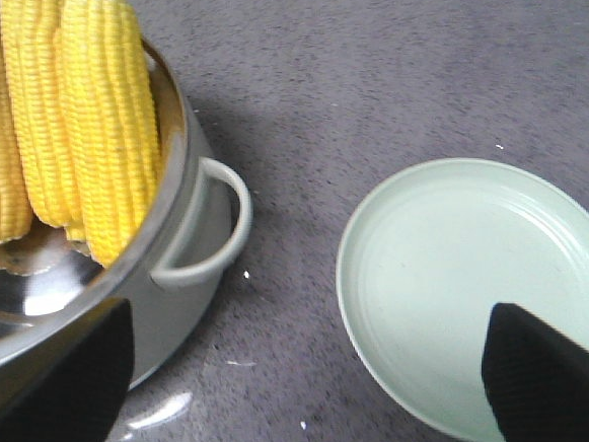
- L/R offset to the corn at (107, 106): left 10.9 centimetres
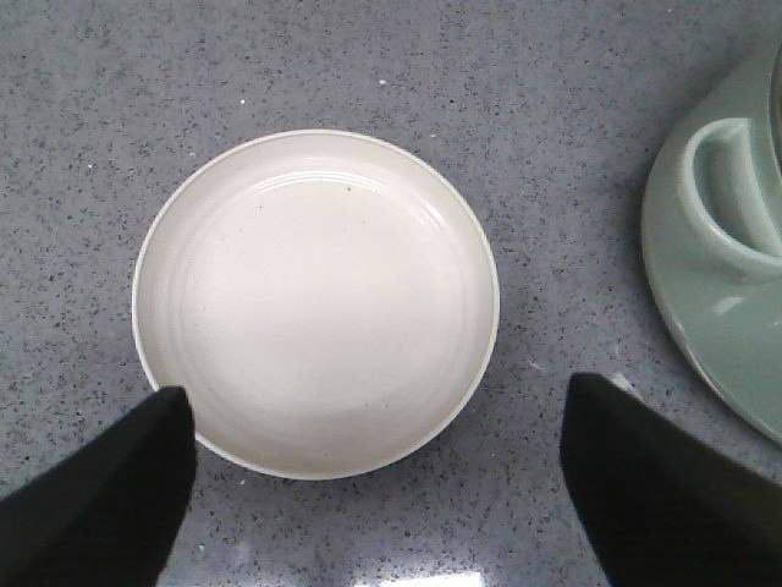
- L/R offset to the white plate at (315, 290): left 3.3 centimetres
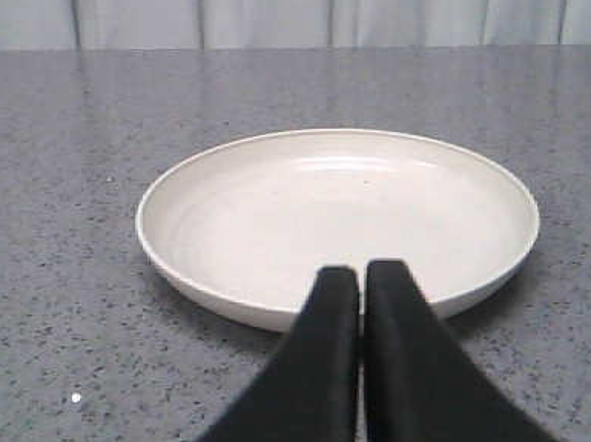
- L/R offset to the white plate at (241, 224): left 5.7 centimetres
